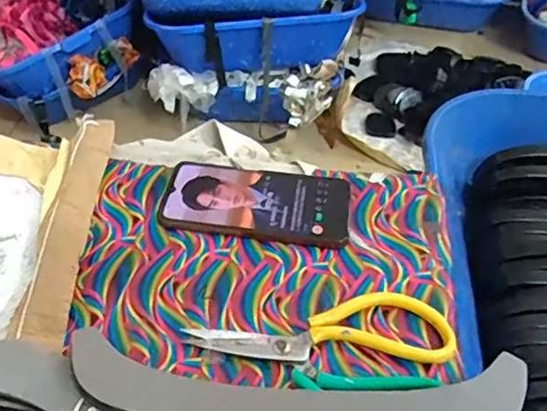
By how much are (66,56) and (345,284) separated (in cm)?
135.6

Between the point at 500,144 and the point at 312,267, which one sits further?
the point at 500,144

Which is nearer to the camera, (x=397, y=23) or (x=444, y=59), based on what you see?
(x=444, y=59)

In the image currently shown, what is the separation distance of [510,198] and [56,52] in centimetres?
129.5

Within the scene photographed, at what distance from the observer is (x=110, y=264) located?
45.2cm

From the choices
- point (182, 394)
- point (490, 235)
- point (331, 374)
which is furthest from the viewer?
point (490, 235)

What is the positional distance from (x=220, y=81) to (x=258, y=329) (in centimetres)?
118.3

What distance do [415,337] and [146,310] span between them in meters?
0.201

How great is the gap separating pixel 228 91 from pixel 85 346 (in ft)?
4.014

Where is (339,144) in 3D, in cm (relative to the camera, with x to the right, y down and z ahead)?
(19.2, -17.9, 162.6)

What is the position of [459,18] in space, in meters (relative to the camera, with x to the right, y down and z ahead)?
(0.697, -0.701, 2.094)

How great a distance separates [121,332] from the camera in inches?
16.10

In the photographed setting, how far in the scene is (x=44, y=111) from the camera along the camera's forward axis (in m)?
1.516

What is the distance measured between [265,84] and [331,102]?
0.199m

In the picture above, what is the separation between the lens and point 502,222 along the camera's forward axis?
660 millimetres

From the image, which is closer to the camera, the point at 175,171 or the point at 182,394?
the point at 182,394

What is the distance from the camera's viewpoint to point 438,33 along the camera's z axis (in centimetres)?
207.1

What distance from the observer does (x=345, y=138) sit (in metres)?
1.604

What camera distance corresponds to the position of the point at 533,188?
676mm

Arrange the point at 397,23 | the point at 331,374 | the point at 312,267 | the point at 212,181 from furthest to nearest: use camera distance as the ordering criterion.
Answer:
the point at 397,23, the point at 212,181, the point at 312,267, the point at 331,374

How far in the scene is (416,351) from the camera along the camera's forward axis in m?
0.390

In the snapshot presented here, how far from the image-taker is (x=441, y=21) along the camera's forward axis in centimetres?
208.6

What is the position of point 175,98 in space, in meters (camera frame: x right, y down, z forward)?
(-0.269, -0.293, 1.506)
